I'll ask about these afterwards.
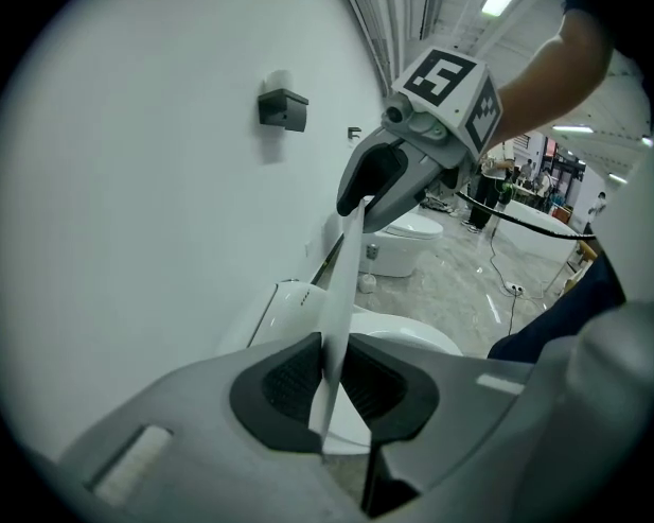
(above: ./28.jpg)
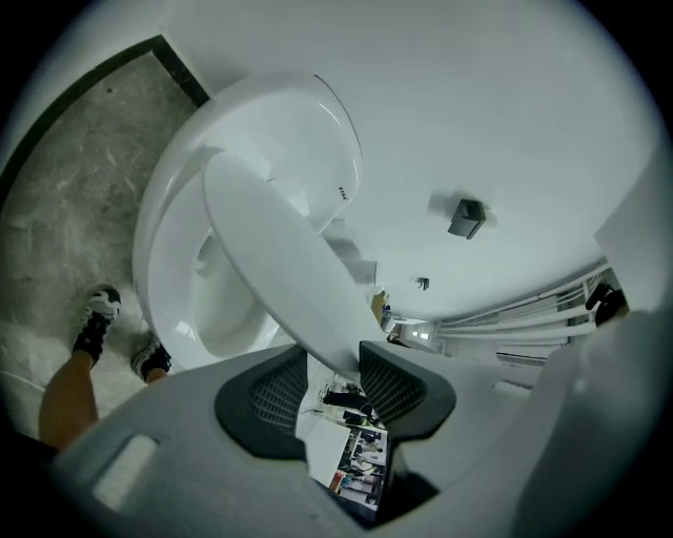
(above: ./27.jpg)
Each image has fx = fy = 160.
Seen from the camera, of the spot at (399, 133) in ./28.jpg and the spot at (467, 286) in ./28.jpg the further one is the spot at (467, 286) in ./28.jpg.
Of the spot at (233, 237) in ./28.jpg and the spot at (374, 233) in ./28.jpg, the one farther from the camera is the spot at (374, 233) in ./28.jpg.
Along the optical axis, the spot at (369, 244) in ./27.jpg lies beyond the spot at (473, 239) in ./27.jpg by 39.7 centimeters.
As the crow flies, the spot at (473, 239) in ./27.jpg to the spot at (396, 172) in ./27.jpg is 66.8 centimeters.
